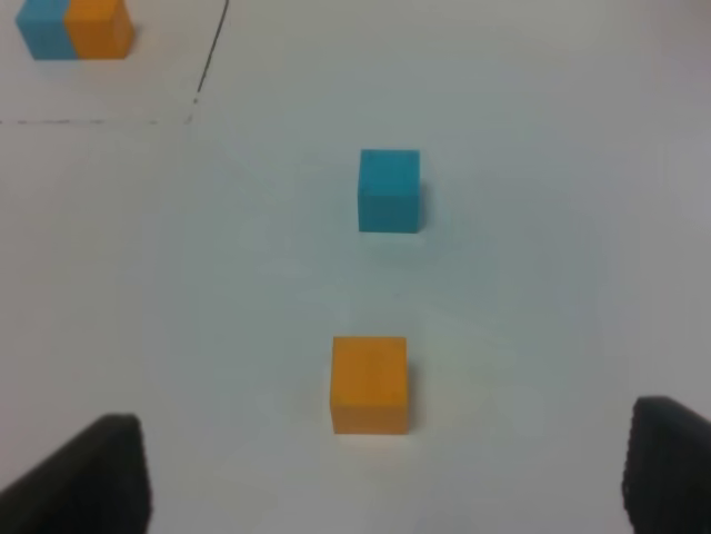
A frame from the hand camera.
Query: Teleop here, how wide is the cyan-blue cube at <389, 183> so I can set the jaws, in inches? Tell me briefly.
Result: Just about 1.4 inches.
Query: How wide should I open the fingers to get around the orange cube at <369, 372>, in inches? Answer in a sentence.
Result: It measures about 1.4 inches.
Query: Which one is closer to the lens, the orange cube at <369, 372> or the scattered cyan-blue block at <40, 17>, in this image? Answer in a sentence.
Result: The closer one is the orange cube.
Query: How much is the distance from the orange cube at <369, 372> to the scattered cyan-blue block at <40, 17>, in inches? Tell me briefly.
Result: About 14.1 inches apart.
